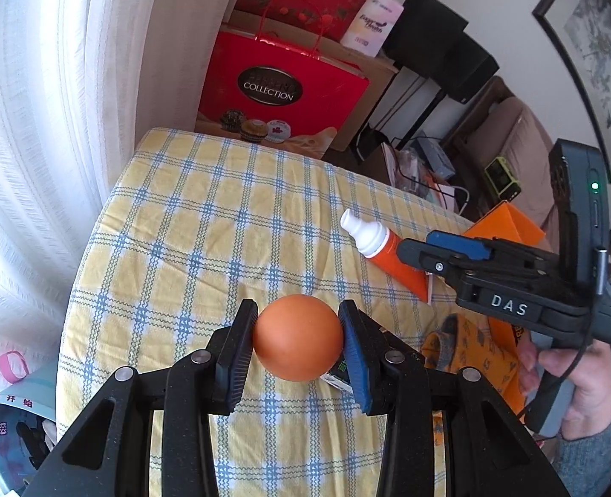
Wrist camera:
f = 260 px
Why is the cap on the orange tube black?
It's white, not black.

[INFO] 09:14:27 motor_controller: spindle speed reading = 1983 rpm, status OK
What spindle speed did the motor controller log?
1983 rpm

How far away does the orange ball at 298,337 sit from the point where this was shot? Use cm.
9.5 centimeters

What's the camera depth reading for the tube at 384,251? Use cm.
22.2 centimeters

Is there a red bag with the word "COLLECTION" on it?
Yes, a red bag at the back says "COLLECTION".

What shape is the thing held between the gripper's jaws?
Round, like a ball.

